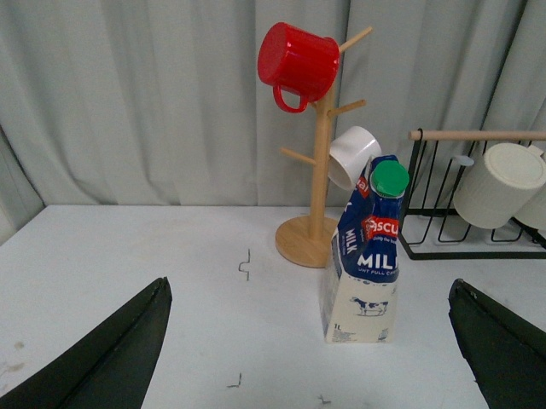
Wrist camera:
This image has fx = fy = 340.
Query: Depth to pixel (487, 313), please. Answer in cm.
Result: 8.3cm, roughly.
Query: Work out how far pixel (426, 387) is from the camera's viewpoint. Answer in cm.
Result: Roughly 33.7cm from the viewpoint.
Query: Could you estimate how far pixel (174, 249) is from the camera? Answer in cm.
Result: Pixel (174, 249) sits about 53.0cm away.
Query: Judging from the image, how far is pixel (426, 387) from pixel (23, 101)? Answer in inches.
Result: I'd say 25.1in.
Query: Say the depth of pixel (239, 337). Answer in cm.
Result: It's 38.8cm away.
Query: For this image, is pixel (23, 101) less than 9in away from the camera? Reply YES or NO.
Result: NO
